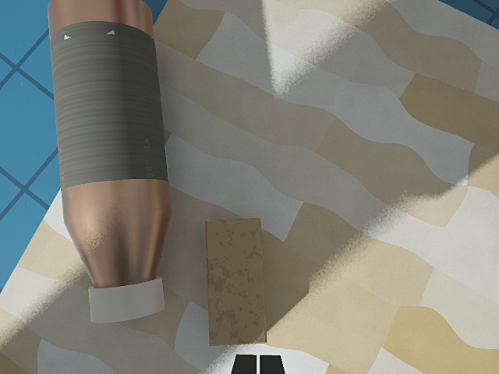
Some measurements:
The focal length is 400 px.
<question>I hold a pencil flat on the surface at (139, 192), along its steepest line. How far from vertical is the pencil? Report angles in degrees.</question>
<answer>51 degrees.</answer>
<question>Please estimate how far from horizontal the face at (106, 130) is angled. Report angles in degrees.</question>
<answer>11 degrees.</answer>
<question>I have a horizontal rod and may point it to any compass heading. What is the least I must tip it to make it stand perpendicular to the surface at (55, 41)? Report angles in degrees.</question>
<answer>48 degrees.</answer>
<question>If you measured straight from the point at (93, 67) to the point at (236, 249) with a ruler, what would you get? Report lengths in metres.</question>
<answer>0.096 meters.</answer>
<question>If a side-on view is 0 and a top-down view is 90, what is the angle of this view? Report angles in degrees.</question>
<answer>84 degrees.</answer>
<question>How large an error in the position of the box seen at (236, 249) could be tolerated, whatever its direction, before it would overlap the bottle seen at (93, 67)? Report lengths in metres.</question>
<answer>0.015 meters.</answer>
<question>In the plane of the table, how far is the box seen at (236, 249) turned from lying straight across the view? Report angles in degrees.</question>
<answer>87 degrees.</answer>
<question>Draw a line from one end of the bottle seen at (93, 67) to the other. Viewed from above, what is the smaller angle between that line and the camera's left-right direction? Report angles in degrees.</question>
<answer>83 degrees.</answer>
